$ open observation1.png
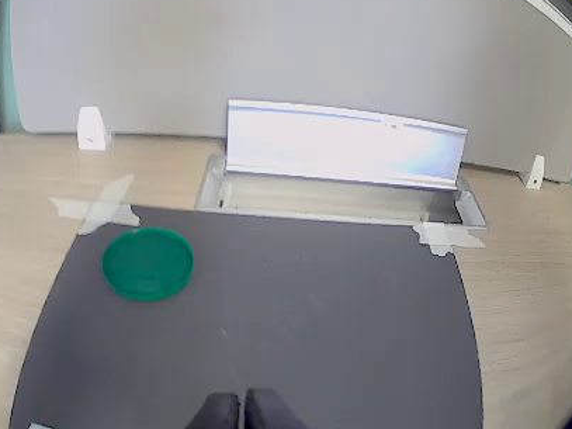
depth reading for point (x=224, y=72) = 437mm
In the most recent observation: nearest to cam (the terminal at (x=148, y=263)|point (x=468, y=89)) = the terminal at (x=148, y=263)
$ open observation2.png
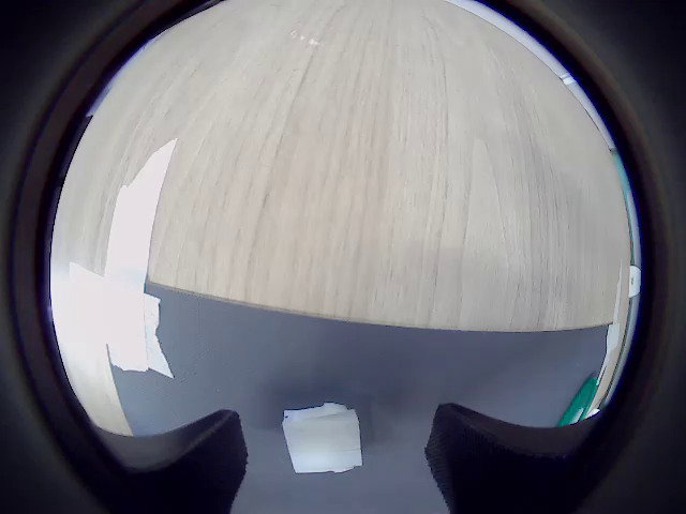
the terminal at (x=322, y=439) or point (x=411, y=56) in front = the terminal at (x=322, y=439)
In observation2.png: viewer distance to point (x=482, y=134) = 107mm
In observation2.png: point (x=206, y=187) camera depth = 91mm
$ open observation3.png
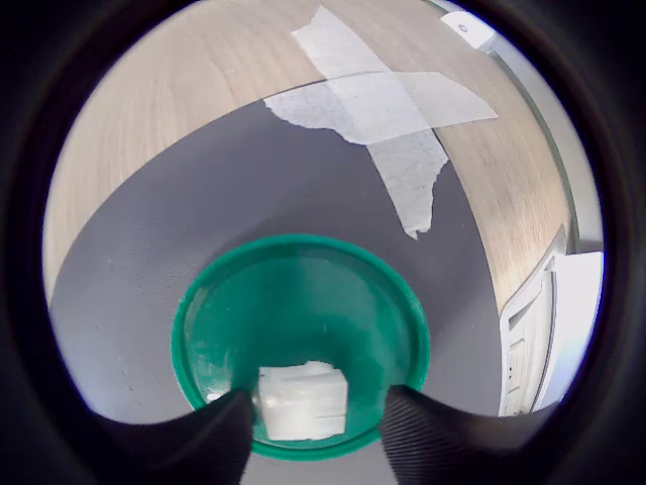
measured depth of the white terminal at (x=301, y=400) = 75mm
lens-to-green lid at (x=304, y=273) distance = 83mm
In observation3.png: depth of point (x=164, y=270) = 77mm
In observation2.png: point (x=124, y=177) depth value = 85mm
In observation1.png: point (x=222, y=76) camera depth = 441mm
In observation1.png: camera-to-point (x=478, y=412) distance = 237mm
